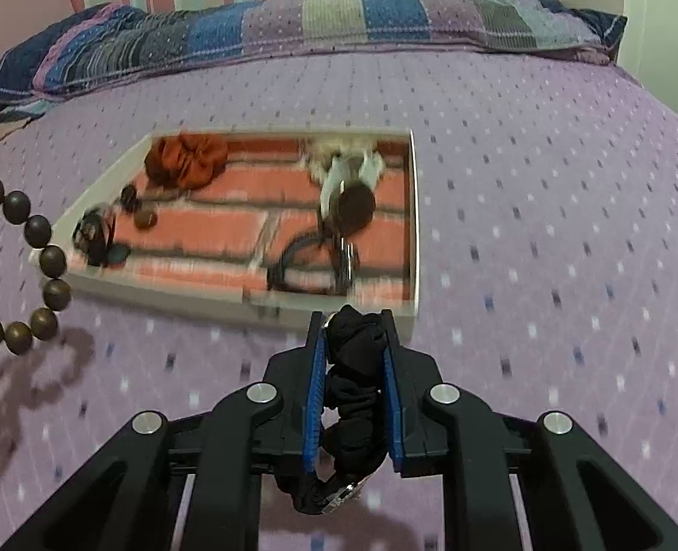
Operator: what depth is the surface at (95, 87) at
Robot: Roughly 851mm from the viewpoint.
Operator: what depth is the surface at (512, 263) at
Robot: Roughly 267mm from the viewpoint.
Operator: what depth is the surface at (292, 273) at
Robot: Roughly 277mm from the viewpoint.
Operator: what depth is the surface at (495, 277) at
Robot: Roughly 260mm from the viewpoint.
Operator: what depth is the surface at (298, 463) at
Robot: Roughly 66mm from the viewpoint.
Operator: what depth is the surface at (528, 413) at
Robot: Roughly 182mm from the viewpoint.
